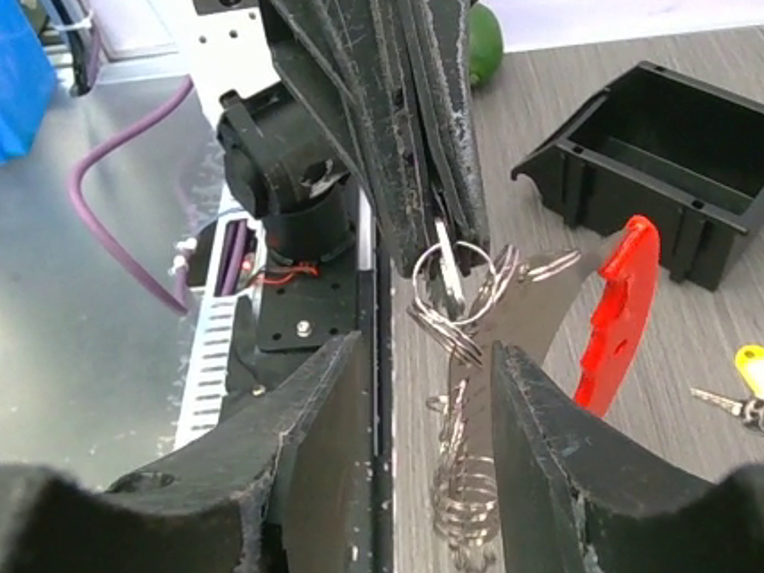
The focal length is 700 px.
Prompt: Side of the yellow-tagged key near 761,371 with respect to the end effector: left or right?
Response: right

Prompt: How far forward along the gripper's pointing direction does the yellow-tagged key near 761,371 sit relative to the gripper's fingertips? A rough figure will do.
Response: 6 inches

